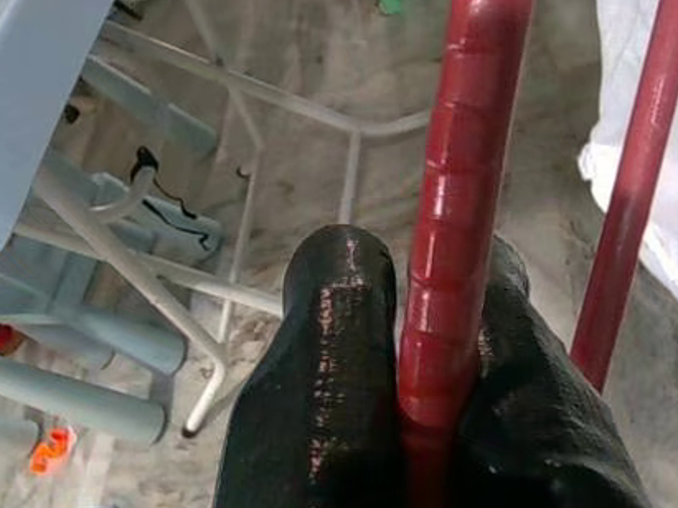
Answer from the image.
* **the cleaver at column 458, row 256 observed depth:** no cleaver visible
* **depth to the red bar at column 470, row 142:** 2.2 inches
